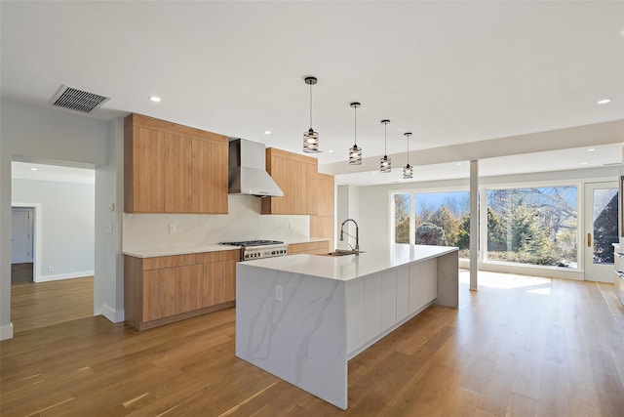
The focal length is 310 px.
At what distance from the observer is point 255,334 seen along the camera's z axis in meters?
2.68

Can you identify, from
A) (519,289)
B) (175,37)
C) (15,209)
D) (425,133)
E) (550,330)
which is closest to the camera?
(175,37)

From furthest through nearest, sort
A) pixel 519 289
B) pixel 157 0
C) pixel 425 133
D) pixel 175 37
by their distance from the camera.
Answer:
1. pixel 519 289
2. pixel 425 133
3. pixel 175 37
4. pixel 157 0

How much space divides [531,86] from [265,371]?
11.5 ft

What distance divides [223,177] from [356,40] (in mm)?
3070

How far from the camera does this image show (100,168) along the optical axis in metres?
4.09

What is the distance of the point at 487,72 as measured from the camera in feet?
8.53

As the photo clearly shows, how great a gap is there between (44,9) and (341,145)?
3.94 metres

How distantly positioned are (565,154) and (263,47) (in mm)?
5036

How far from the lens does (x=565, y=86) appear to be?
2852 millimetres

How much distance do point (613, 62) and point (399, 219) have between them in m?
6.97

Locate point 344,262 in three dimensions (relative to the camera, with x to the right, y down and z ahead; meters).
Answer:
(0.30, 0.49, 2.82)

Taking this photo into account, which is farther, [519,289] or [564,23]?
[519,289]

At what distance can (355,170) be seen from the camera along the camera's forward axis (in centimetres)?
674

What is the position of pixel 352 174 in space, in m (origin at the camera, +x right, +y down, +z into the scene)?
(0.94, -0.79, 7.11)

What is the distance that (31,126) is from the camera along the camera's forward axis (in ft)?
11.0

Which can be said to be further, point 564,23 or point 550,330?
point 550,330

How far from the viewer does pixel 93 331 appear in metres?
3.45

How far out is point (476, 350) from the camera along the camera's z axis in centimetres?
297

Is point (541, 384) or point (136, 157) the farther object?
point (136, 157)

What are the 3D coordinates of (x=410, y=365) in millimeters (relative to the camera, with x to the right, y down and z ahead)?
(860, 1363, 2664)

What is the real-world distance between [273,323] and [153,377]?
1.03 meters

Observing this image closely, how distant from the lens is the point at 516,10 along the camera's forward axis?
71.5 inches
